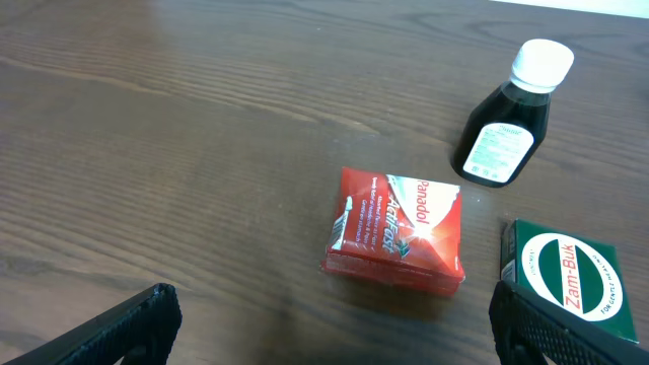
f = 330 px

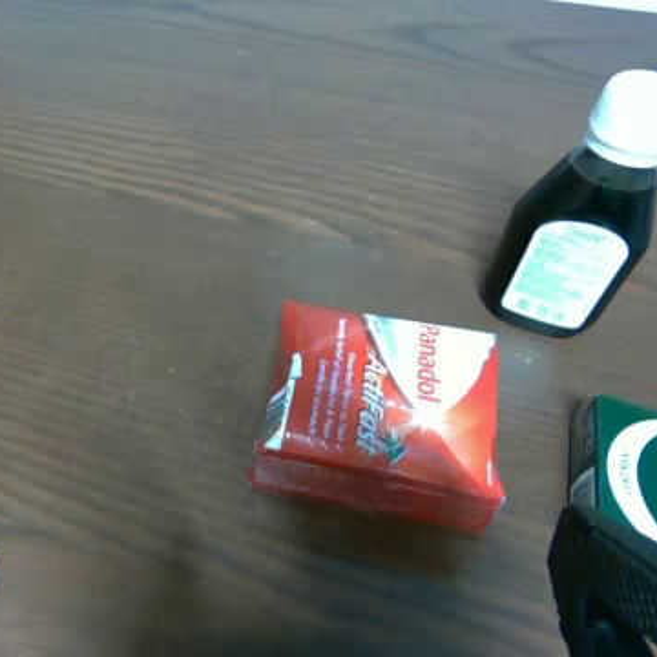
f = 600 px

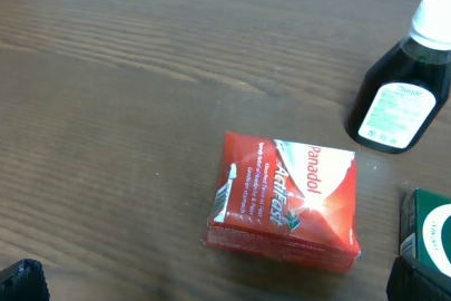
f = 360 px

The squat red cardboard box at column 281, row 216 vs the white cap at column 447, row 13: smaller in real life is the white cap.
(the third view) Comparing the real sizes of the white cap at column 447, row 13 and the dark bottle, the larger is the dark bottle.
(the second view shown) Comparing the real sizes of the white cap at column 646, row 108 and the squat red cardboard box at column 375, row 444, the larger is the squat red cardboard box.
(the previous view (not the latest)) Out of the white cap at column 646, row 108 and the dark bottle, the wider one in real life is the dark bottle.
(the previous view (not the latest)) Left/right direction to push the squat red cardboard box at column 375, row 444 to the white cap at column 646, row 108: right.
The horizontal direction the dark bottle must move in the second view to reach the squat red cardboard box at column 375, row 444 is left.
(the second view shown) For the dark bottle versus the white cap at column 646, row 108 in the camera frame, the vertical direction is down.
